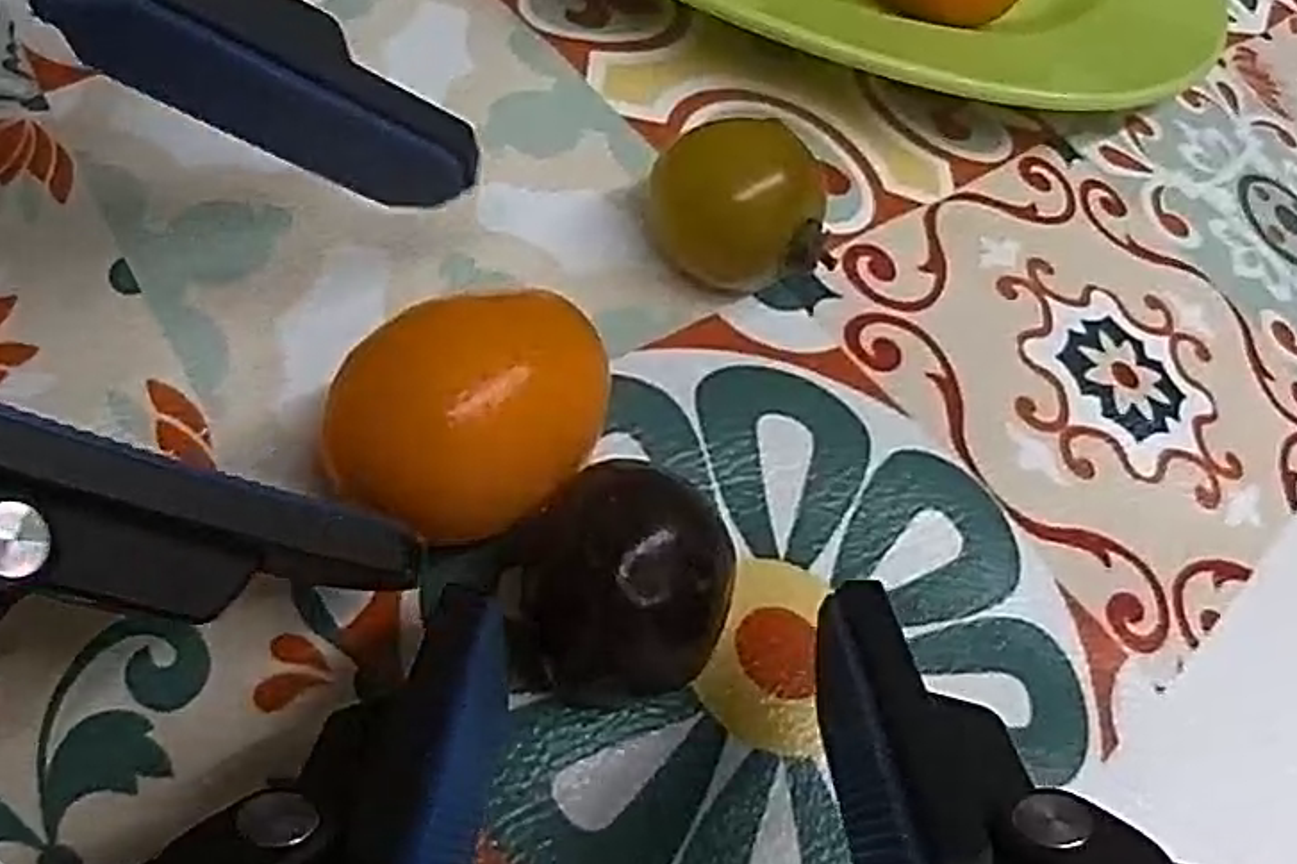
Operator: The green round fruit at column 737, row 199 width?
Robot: roughly 2.7 cm
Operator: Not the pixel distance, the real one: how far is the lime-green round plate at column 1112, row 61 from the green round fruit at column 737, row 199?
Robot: roughly 11.2 cm
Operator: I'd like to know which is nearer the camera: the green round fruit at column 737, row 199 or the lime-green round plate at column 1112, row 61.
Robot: the green round fruit
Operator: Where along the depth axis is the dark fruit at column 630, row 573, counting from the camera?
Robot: roughly 11.8 cm
